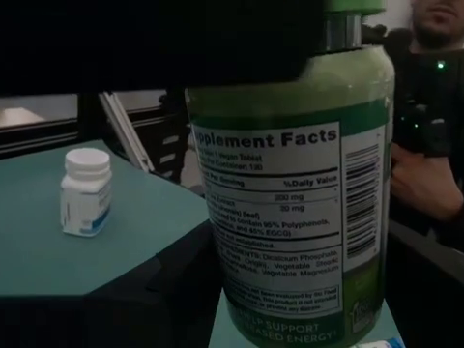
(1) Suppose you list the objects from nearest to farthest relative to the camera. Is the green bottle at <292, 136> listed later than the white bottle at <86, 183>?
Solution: no
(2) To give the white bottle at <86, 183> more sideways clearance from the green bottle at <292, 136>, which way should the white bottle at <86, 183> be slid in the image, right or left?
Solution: left
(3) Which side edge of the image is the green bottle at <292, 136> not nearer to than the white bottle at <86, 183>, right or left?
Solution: left
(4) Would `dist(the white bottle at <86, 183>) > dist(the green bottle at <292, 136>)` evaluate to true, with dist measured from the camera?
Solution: yes
